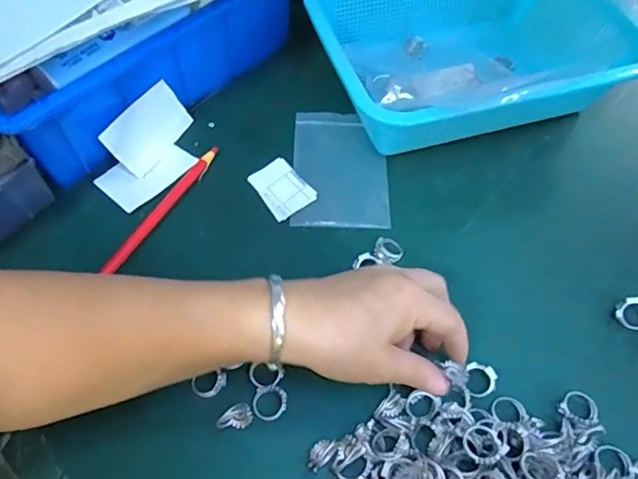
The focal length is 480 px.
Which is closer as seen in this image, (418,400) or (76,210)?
(418,400)

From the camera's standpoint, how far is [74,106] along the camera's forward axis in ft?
1.140

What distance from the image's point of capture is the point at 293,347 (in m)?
0.255

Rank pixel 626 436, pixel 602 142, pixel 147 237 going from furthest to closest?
pixel 602 142 > pixel 147 237 > pixel 626 436

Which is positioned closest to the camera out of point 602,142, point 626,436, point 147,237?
point 626,436

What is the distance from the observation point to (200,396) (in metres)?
0.309

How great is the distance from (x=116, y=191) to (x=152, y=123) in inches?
2.56

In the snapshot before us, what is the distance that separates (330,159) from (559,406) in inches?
9.87

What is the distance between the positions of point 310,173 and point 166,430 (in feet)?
0.728

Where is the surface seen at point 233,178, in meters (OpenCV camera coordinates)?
(-0.071, -0.051, 0.401)

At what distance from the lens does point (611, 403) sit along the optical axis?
1.044ft

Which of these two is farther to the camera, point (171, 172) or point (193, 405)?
point (171, 172)

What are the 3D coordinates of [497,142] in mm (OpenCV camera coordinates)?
(159, -86, 431)

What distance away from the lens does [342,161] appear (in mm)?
414

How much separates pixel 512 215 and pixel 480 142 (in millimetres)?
74

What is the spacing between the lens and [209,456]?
293mm

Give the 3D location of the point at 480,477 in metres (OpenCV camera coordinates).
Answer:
(0.091, 0.135, 0.273)

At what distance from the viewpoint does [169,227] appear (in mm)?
374

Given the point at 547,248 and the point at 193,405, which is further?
the point at 547,248

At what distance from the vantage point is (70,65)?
13.39 inches

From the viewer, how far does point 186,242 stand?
370mm

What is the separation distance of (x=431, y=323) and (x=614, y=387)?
0.491ft

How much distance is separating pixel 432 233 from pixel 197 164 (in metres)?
0.201
